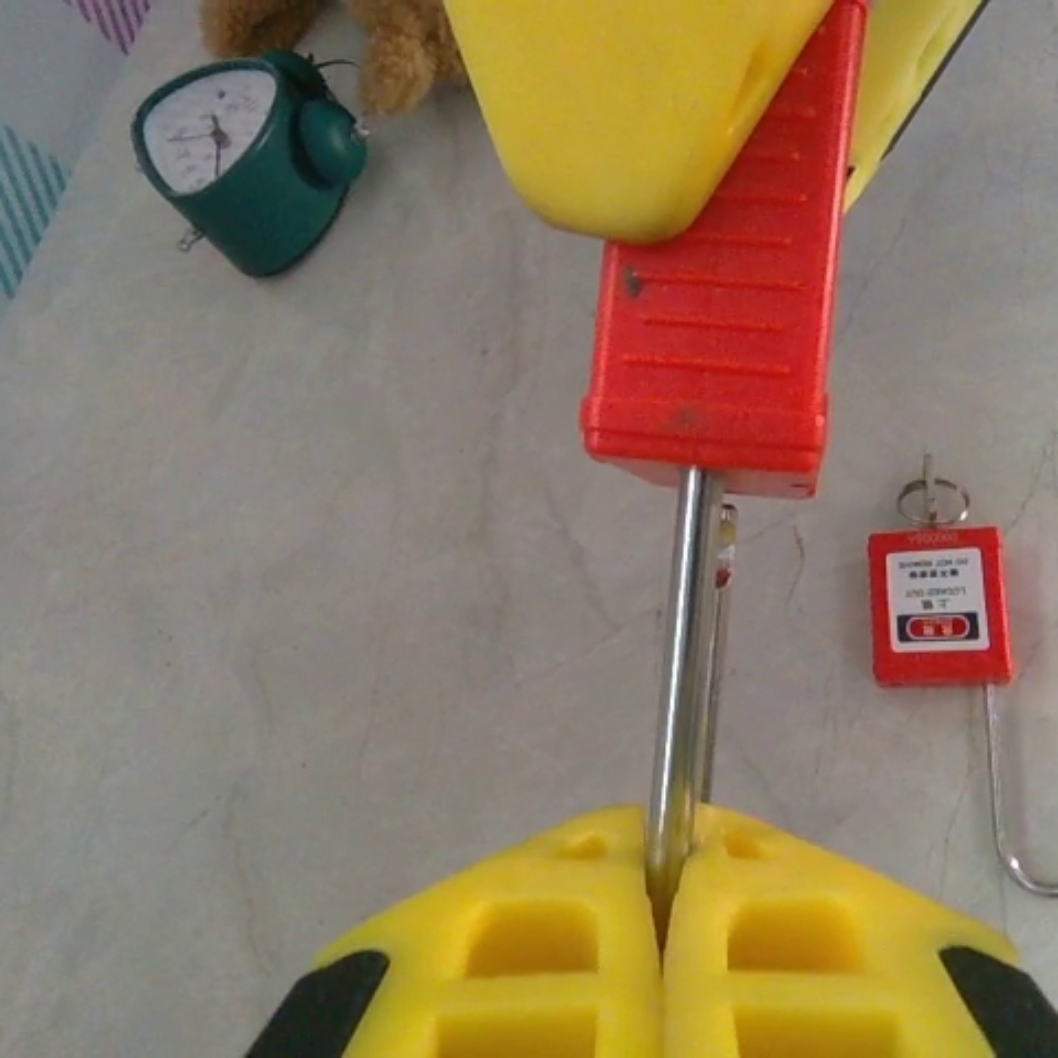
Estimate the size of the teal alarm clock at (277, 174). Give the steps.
Physical size ≈ 9.4 cm
Edge pixels: (188, 74), (327, 230)
Size in the image = sqrt((327 - 188)^2 + (230 - 74)^2) = 209 px
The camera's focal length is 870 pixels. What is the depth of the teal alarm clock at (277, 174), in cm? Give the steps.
Distance from the camera = focal length * physical size / size in the image = 870 * 9.4 / 209 = 39.1 cm
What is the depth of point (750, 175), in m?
0.071
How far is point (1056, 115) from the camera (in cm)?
31.4
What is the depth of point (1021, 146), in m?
0.315
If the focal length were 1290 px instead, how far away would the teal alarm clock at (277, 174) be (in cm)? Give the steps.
Distance from the camera = focal length * physical size / size in the image = 1290 * 9.4 / 209 = 58.0 cm
